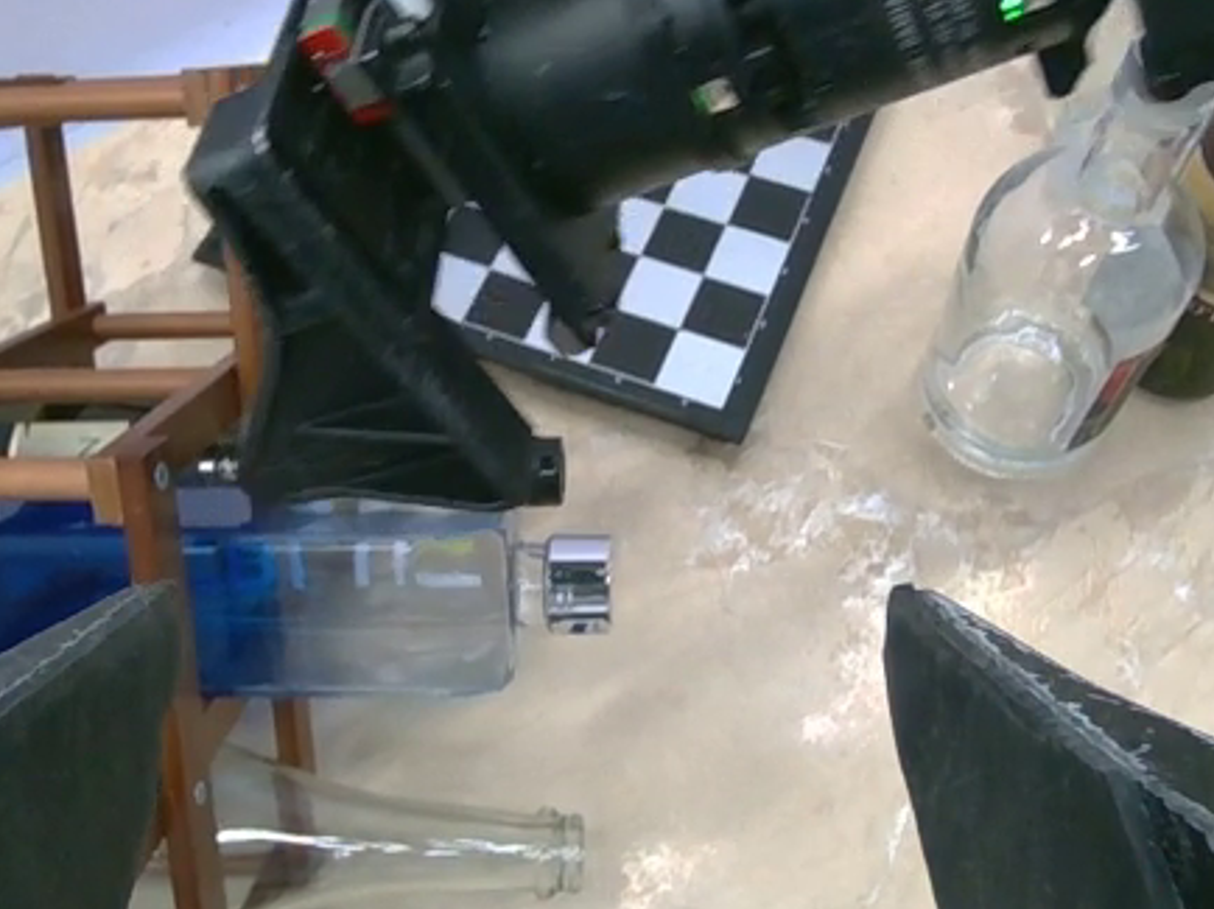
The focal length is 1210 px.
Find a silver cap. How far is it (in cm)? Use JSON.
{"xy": [572, 549], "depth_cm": 40.5}
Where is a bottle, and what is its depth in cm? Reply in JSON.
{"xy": [1083, 253], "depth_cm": 46.7}
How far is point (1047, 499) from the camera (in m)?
0.58
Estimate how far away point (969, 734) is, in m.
0.11
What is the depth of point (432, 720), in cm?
54.2
